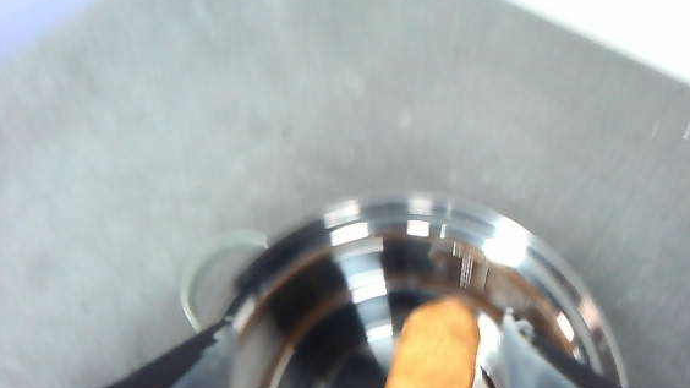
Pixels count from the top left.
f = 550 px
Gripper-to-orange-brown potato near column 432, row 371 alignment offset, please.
The offset is 3.2 centimeters to the right and 12.2 centimeters down.
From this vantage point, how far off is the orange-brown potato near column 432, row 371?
About 32.0 centimeters.
